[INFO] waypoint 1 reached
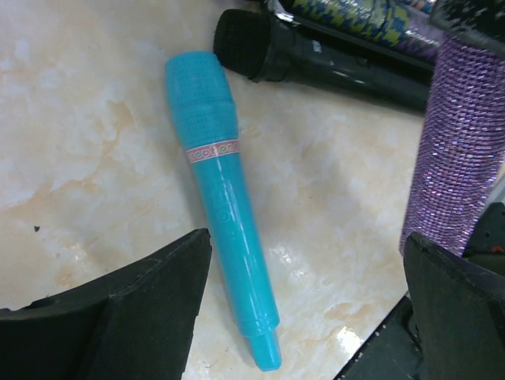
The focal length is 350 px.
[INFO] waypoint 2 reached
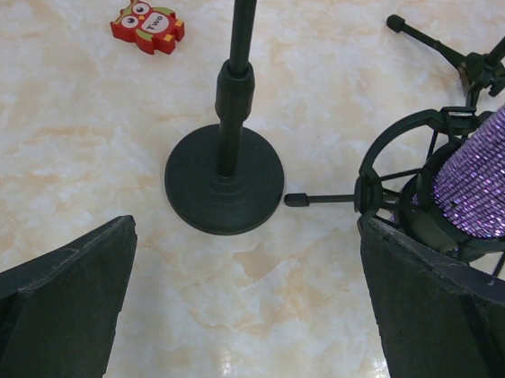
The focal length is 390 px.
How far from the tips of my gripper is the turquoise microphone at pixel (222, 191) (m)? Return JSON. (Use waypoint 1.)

{"value_m": 0.111}

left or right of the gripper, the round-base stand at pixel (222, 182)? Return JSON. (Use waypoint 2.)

{"value": "left"}

